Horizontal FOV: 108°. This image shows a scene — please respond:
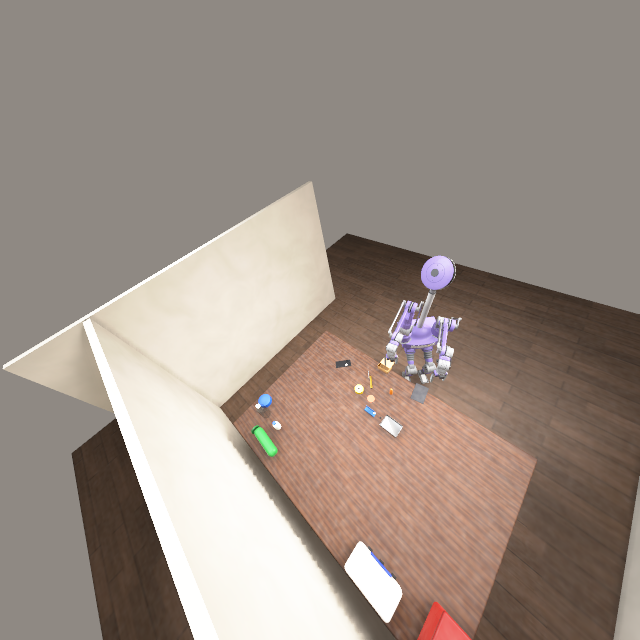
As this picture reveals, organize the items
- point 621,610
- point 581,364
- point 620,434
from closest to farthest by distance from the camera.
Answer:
point 621,610, point 620,434, point 581,364

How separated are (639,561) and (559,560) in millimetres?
460

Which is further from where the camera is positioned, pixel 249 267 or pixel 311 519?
pixel 249 267

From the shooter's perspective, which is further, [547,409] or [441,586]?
[547,409]

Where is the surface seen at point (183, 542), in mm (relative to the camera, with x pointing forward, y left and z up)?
(766, 454, -740)

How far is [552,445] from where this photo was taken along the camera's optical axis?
7.238 ft

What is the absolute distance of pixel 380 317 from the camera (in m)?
3.603

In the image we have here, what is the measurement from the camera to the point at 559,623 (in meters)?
1.589

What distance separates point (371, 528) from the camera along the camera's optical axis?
5.015 feet

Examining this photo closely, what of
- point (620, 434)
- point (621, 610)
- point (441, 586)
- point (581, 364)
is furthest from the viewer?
point (581, 364)

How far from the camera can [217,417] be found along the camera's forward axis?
2.564 metres

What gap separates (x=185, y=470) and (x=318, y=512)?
1.033 metres

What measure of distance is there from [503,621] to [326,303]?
11.640 feet

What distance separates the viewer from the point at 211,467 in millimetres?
1406

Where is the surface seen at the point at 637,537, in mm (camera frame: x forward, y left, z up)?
(1716, -2365, -1620)

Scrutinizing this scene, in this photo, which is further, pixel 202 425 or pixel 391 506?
pixel 202 425

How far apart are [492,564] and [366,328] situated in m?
2.552

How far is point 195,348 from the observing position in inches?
97.95

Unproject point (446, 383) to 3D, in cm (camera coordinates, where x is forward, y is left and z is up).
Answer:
(276.6, -151.9, -76.3)

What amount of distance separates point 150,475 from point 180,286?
5.340 feet

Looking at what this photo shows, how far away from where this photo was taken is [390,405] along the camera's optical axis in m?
2.007

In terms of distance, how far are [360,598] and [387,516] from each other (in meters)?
0.825

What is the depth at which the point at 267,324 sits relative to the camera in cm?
312.4
